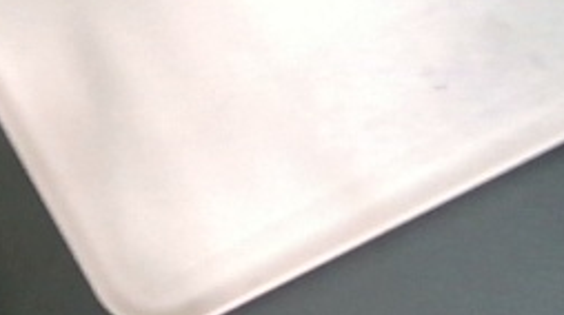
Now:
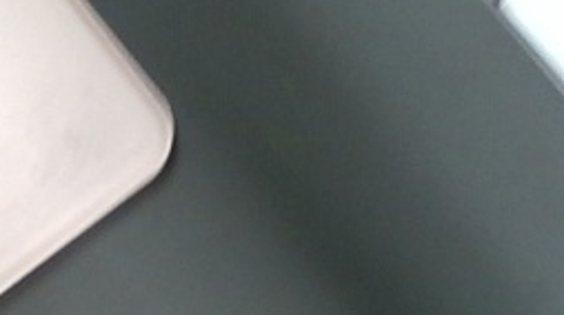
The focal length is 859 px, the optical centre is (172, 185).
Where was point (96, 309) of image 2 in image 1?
[489, 290]
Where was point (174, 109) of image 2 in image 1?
out of view
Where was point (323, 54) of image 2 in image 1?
out of view
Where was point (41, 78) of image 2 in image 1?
out of view
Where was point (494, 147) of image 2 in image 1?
out of view
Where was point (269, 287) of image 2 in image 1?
out of view
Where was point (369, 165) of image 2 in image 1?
out of view
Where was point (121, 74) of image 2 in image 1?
out of view
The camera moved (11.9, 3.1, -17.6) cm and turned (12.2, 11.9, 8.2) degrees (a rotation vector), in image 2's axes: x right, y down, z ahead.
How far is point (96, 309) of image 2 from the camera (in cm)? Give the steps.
Match in image 1: (489, 290)
Lens distortion: small
Corrected for the turn = (489, 290) rotated by (-12.2, -11.9, -8.2) degrees = (332, 438)
Disparity in x = 332 - 96 = 236 px
Pixels from centre = 332 - 172 = 160 px
Depth = (focal length × move right - pixels from centre × move ahead) / disparity = (859 × 11.9 - 160 × (-17.6)) / 236 = (10222.1 - (-2816)) / 236 = 13038.1 / 236 = 55.2 cm
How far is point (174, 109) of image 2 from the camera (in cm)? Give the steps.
Match in image 1: out of view, so can't triangulate
Estimated depth ≈ 55.9 cm
